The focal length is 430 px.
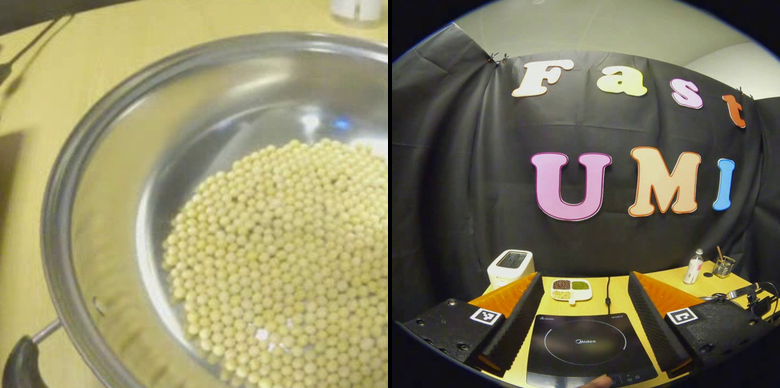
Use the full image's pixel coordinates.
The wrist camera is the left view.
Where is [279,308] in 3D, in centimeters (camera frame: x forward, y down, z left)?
(19.7, 6.4, -4.3)

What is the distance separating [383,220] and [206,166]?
111 millimetres

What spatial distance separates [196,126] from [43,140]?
0.549 feet

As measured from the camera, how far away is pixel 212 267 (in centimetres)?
21.7

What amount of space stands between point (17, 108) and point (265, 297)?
342 mm

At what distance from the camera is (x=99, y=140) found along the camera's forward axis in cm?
21.0

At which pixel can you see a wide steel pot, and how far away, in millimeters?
[146,156], 237 millimeters

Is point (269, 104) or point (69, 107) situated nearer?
point (269, 104)

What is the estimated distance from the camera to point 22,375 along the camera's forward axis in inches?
5.29

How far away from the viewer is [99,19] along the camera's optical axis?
0.541 meters

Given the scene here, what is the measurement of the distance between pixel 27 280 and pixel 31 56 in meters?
0.375

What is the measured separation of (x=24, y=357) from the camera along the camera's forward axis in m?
0.142

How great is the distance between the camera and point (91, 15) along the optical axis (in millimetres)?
562

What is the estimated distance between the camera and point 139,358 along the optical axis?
0.150 metres

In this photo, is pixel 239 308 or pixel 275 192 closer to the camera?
pixel 239 308

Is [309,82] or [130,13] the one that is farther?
[130,13]

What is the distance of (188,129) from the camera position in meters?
0.254

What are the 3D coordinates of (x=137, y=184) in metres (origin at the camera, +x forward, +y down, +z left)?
(0.233, -0.006, 0.032)
